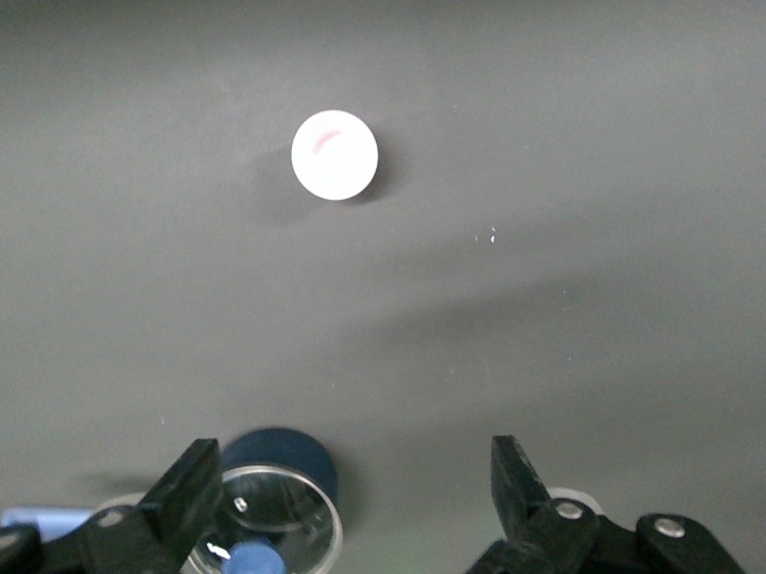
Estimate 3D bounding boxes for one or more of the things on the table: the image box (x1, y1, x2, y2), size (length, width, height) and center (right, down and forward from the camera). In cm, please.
1. white round cap: [291, 110, 378, 201], [7.7, 7.3, 7.8], [-4.5, -12.8, 45.7] cm

